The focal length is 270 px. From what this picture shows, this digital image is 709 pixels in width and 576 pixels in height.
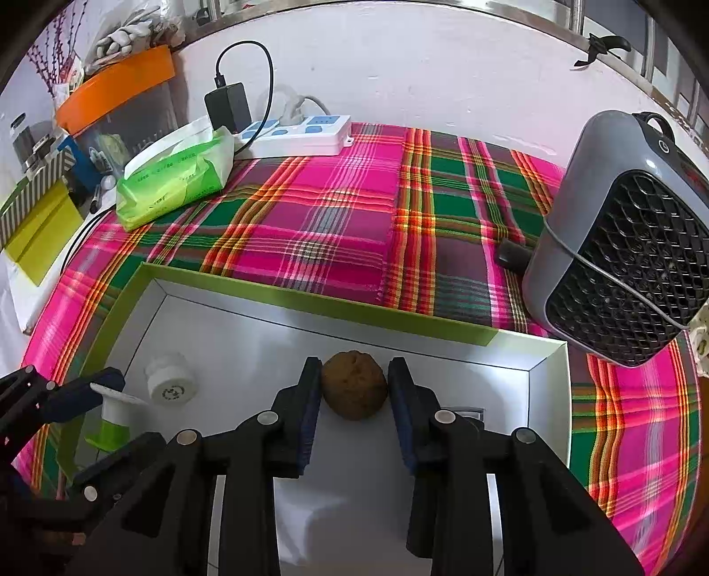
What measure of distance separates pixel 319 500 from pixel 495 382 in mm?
101

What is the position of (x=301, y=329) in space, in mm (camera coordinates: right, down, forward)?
(-28, 17, 142)

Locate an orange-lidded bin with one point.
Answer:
(119, 84)

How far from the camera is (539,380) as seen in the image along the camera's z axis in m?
0.107

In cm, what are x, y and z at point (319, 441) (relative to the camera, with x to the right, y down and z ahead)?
(-1.5, 6.5, 11.1)

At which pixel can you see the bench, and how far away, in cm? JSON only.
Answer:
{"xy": [345, 221], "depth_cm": 19.5}

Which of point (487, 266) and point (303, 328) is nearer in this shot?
point (303, 328)

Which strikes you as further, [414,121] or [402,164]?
[414,121]

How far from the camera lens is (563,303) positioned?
106 millimetres

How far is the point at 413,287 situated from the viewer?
0.158 metres

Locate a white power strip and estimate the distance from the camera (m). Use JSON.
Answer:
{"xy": [301, 132], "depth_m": 0.252}

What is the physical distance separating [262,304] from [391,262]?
0.083 m

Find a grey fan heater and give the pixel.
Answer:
[621, 239]

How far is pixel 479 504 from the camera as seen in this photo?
0.043 m

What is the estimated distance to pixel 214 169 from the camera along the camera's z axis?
0.667 feet

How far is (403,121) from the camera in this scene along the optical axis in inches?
13.08

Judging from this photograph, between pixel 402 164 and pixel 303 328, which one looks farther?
pixel 402 164

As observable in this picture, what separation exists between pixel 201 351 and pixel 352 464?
0.102 meters

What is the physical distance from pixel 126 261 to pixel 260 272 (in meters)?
0.157

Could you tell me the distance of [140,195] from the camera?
204mm

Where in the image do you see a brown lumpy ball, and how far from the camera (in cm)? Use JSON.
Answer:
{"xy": [353, 383], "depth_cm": 10.3}

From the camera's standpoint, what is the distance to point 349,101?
0.328 meters

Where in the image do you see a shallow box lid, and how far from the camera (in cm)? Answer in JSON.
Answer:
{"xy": [309, 305], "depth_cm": 12.1}
